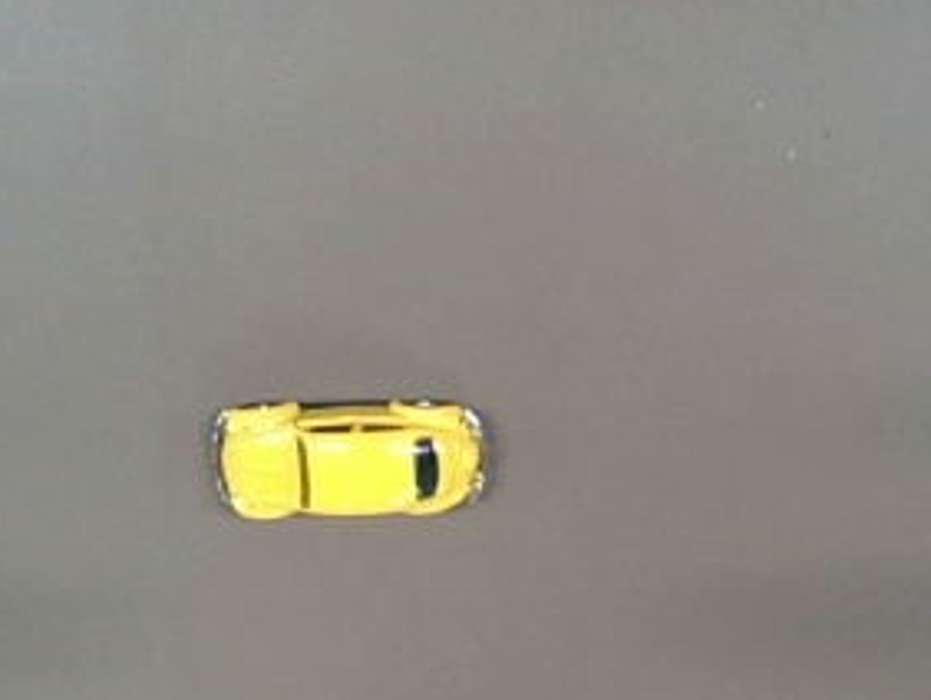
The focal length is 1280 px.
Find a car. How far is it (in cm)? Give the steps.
Location: (292, 460)
Opposite edges: (216, 463), (487, 455)
Size in pixels = sqrt((487 - 216)**2 + (463 - 455)**2) = 271 px
True size ~ 11.0 cm
Distance = focal length * true size / size in pixels = 1280 * 11.0 / 271 = 52.0 cm
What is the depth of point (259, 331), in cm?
52.8
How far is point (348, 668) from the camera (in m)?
0.562
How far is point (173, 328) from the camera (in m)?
0.528
